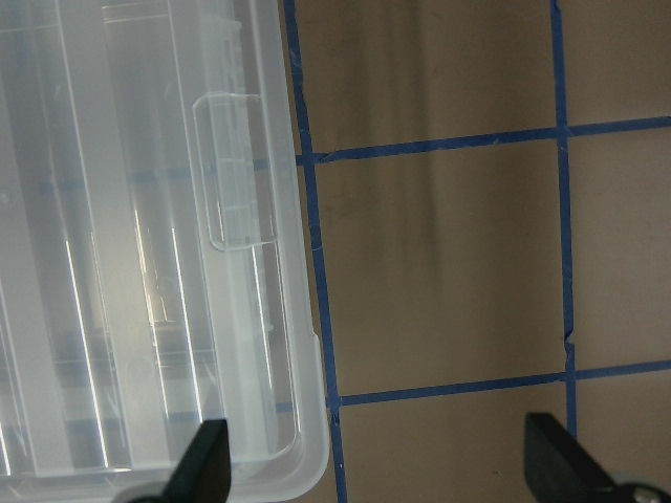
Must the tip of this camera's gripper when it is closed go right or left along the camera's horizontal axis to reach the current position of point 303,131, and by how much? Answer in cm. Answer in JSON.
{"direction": "left", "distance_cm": 4.6}

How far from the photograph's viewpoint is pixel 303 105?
444mm

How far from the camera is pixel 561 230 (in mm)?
464

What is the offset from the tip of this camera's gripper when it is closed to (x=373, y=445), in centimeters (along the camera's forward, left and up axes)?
(33.4, -2.2, -14.1)

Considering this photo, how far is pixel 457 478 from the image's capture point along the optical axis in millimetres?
500

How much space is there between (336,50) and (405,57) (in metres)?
0.063

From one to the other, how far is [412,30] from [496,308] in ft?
0.894

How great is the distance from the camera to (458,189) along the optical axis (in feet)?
1.500

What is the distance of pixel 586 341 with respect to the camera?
48.0 cm

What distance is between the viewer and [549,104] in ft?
1.466

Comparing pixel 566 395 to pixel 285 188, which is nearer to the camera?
pixel 285 188

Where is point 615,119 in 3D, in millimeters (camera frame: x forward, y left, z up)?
(449, -255, 119)

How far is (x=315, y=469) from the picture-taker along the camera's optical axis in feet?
1.024

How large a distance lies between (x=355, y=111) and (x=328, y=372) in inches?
9.97

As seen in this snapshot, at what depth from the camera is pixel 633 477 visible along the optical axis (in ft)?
1.649

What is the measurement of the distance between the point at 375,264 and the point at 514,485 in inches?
10.86

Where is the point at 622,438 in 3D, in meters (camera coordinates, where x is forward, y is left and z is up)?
(0.496, -0.289, -0.196)

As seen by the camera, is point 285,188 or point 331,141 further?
point 331,141

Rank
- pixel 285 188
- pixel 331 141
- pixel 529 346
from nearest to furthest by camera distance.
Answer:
pixel 285 188 < pixel 331 141 < pixel 529 346

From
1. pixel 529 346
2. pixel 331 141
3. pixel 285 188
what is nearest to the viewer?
pixel 285 188

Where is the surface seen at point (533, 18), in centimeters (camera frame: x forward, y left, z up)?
(43.6, -17.3, 20.8)

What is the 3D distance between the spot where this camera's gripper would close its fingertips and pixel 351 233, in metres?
0.311

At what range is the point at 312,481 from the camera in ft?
1.029

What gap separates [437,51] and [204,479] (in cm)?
41.5

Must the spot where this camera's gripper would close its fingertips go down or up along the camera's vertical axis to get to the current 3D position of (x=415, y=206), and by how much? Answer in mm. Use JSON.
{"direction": "up", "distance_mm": 99}

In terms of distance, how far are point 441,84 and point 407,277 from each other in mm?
182
